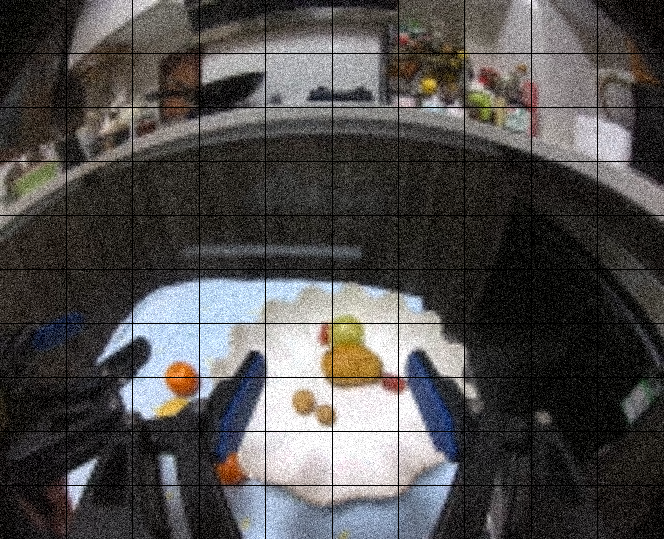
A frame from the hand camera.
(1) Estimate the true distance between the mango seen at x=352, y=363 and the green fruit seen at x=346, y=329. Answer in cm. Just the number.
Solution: 5.0
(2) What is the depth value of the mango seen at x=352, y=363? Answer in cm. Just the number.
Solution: 29.3
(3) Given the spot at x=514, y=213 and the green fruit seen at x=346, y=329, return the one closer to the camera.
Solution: green fruit seen at x=346, y=329
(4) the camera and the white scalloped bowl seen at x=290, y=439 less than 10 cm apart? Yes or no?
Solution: no
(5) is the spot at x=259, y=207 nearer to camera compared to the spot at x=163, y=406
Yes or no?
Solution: no
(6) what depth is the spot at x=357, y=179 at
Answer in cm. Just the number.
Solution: 59.8
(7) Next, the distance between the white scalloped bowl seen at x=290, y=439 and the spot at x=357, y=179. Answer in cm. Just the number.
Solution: 57.1
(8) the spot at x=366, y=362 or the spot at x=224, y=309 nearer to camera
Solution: spot at x=366, y=362
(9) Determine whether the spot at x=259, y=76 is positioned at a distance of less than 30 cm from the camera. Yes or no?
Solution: no
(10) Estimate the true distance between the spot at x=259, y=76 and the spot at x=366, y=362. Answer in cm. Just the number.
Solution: 95.4
